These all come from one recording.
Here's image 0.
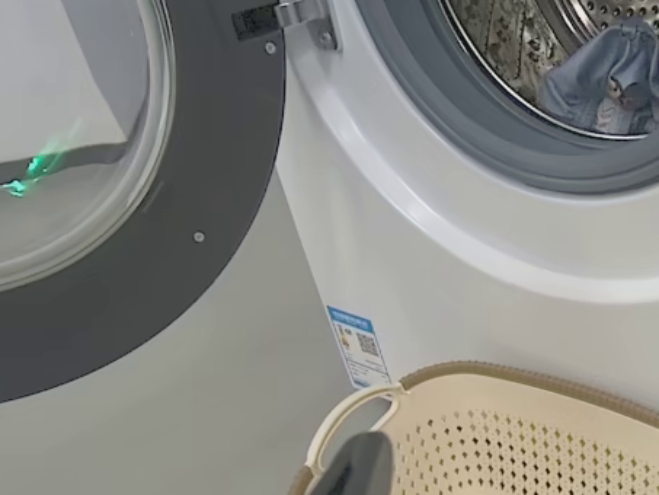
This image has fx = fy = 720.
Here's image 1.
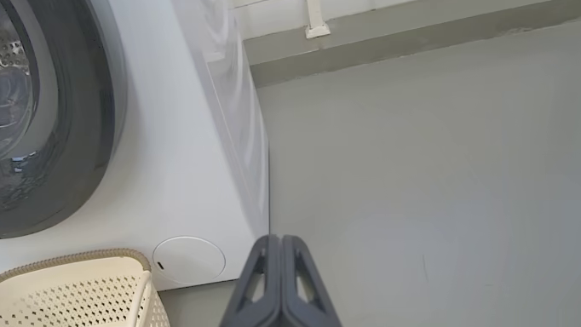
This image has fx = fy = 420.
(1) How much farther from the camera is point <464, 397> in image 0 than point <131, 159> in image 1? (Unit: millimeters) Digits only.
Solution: 99
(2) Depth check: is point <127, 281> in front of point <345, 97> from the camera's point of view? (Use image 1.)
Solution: yes
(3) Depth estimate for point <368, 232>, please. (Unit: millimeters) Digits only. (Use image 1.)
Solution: 677
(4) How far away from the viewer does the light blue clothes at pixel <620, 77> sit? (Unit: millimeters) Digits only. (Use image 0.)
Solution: 499
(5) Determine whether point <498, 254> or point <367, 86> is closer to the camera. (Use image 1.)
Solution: point <498, 254>
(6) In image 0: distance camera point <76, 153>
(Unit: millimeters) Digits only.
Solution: 503
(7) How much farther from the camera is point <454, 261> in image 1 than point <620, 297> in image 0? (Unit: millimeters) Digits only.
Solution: 132
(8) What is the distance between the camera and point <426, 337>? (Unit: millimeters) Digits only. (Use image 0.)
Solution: 647
